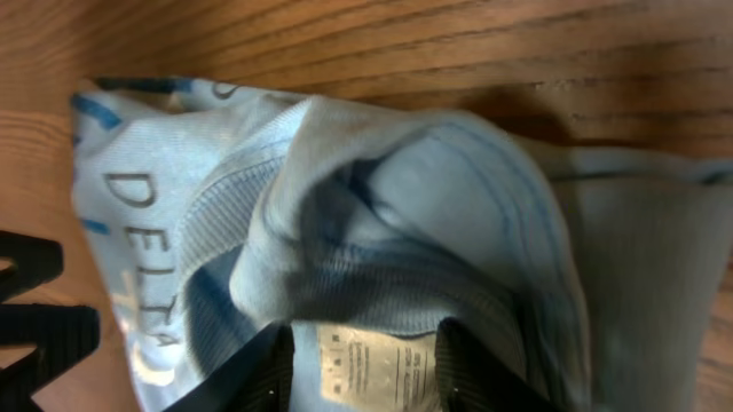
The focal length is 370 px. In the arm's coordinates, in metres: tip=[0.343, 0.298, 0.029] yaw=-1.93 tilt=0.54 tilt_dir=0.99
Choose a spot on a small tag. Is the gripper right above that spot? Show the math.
Small tag: pixel (378, 366)
Going straight down, the gripper lands at: (371, 331)
Offset right in the picture ≈ 0.000 m
Offset up in the picture ≈ -0.015 m
Picture right, in the arm's axes = (cos(yaw), sin(yaw)) = (cos(-1.93), sin(-1.93)) = (-0.352, -0.936)
Picture up, in the arm's axes = (-sin(yaw), cos(yaw)) = (0.936, -0.352)
Move = offset right * picture right + offset up * picture up = 0.000 * (-0.352, -0.936) + (-0.015) * (0.936, -0.352) = (-0.014, 0.005) m
Target = tip + move = (0.343, 0.298) + (-0.014, 0.005) = (0.329, 0.303) m
Distance to move = sqrt((-0.014)^2 + 0.005^2) = 0.015 m
Lined up (within 0.02 m)? 0.015 < 0.02, so yes
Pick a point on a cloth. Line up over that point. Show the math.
Cloth: pixel (309, 211)
Going straight down, the gripper lands at: (371, 331)
Offset right in the picture ≈ -0.015 m
Offset up in the picture ≈ 0.033 m
Picture right, in the arm's axes = (cos(yaw), sin(yaw)) = (cos(-1.93), sin(-1.93)) = (-0.352, -0.936)
Picture up, in the arm's axes = (-sin(yaw), cos(yaw)) = (0.936, -0.352)
Move = offset right * picture right + offset up * picture up = -0.015 * (-0.352, -0.936) + 0.033 * (0.936, -0.352) = (0.036, 0.002) m
Target = tip + move = (0.343, 0.298) + (0.036, 0.002) = (0.379, 0.300) m
Distance to move = sqrt(0.036^2 + 0.002^2) = 0.036 m
Lined up to begin with (within 0.02 m)? 0.036 >= 0.02, so no
